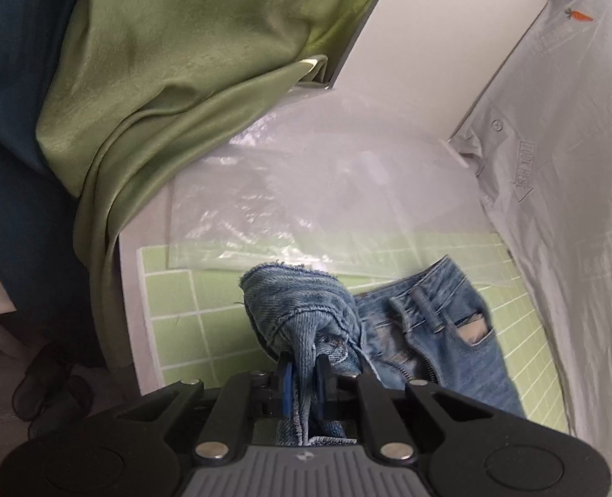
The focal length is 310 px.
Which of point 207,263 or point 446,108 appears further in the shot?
point 446,108

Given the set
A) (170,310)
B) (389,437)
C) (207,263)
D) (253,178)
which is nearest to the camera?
(389,437)

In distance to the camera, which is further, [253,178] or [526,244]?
[526,244]

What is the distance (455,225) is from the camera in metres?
0.486

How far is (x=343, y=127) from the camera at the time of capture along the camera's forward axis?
0.444 meters

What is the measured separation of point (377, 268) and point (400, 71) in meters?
0.379

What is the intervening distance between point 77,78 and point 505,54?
0.777 metres

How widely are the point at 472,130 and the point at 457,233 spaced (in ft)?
1.094

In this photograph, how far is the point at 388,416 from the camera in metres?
0.068

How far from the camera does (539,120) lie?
49.8 centimetres

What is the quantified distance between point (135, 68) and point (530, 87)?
0.733 m

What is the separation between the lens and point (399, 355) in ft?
0.894

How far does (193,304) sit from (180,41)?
0.319 metres

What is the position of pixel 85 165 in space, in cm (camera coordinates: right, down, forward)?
(-22.6, -9.3, 25.8)

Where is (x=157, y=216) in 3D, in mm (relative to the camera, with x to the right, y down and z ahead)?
(-128, -30, 250)

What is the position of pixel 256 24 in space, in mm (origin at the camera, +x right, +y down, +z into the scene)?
(-69, -329, 366)

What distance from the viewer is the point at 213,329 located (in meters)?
0.226

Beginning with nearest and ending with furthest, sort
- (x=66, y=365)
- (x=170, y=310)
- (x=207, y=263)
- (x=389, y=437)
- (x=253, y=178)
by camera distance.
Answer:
(x=389, y=437) → (x=170, y=310) → (x=207, y=263) → (x=253, y=178) → (x=66, y=365)

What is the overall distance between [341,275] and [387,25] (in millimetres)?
411

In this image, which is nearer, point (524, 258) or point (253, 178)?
point (253, 178)

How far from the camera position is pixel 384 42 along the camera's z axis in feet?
1.394

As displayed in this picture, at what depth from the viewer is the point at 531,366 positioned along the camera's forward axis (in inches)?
16.20

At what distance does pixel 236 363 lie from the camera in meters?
0.221
